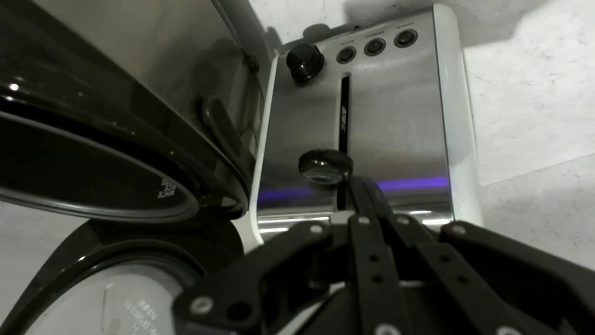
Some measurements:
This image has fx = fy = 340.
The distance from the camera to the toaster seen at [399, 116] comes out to 221 mm.
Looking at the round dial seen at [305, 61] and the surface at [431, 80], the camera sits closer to the surface at [431, 80].
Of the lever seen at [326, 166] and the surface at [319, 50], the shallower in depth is the lever seen at [326, 166].
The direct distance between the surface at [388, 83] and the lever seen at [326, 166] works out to 83 mm.
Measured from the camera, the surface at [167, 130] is 188 mm away.
